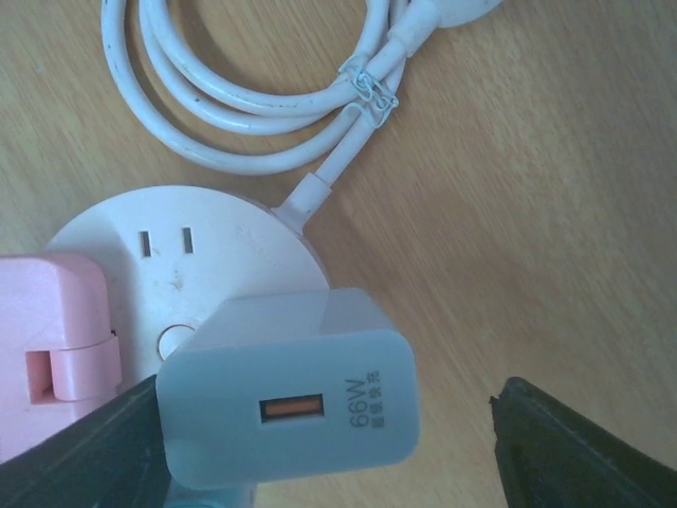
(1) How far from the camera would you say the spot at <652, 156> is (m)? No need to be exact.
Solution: about 0.16 m
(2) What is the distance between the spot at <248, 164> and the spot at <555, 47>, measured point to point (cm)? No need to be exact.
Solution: about 12 cm
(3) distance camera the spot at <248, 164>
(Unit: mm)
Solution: about 146 mm
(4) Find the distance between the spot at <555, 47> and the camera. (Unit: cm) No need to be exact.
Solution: about 16 cm
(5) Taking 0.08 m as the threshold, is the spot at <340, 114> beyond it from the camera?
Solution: yes
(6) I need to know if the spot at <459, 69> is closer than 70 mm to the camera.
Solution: no
